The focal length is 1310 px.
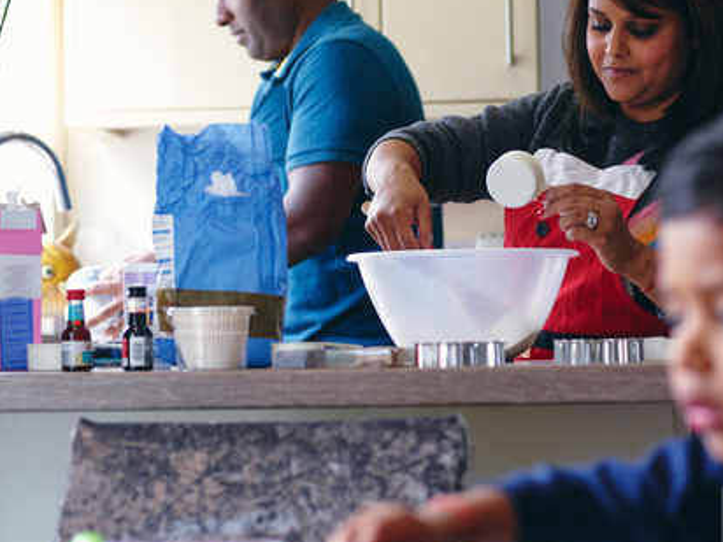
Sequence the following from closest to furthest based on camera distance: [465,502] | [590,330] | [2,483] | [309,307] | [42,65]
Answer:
1. [465,502]
2. [2,483]
3. [590,330]
4. [309,307]
5. [42,65]

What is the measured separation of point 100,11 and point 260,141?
5.46ft

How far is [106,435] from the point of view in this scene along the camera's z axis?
1.02 meters

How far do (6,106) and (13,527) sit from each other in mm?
1942

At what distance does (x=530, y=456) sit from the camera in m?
1.17

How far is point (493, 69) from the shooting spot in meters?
2.78

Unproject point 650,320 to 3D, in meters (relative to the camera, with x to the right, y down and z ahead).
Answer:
(0.35, 0.06, 1.59)

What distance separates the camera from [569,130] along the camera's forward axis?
5.71 ft

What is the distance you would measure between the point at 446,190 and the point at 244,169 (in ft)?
1.44

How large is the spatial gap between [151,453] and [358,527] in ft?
1.16

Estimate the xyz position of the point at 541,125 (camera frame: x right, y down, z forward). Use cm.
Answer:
(24, -20, 177)

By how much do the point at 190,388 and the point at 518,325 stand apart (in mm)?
361

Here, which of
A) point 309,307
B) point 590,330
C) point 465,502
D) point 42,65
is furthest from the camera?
point 42,65

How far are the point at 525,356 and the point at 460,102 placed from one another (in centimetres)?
142

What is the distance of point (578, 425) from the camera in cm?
117

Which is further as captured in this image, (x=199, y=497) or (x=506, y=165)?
(x=506, y=165)

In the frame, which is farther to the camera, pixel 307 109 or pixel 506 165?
pixel 307 109

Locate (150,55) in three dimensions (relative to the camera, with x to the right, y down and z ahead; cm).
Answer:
(-47, -48, 292)

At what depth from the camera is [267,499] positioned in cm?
98

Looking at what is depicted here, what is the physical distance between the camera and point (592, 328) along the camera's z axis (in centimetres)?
161

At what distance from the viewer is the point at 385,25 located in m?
2.81

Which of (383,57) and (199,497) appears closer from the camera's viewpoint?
(199,497)

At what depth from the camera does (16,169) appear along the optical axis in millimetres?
3054
